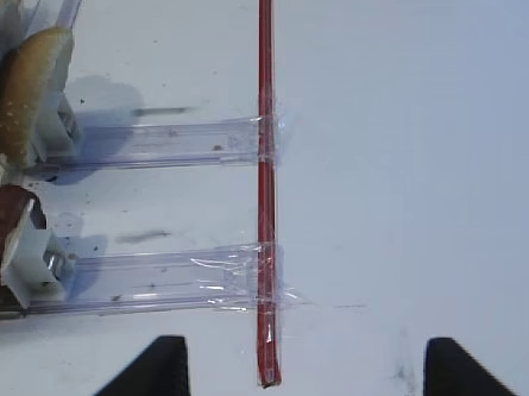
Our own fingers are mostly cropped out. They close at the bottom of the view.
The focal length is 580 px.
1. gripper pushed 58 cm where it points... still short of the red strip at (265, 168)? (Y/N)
N
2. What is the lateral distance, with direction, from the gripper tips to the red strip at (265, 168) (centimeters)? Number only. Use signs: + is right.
-2.6
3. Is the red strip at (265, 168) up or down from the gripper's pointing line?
down
